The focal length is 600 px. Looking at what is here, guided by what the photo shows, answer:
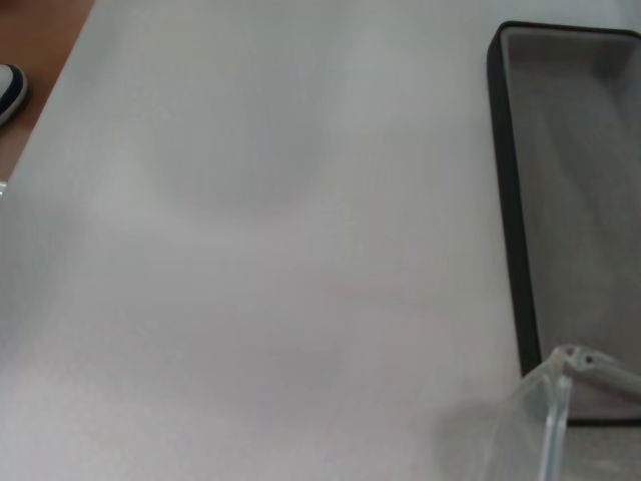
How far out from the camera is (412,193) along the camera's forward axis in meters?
0.244

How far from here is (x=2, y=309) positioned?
20.8cm

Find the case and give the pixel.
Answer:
[572,200]

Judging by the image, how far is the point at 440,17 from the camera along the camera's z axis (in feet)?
0.885

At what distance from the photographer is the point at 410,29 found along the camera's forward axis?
0.871ft

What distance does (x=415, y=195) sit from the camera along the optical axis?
0.243 metres

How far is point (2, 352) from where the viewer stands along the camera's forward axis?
20.4 cm
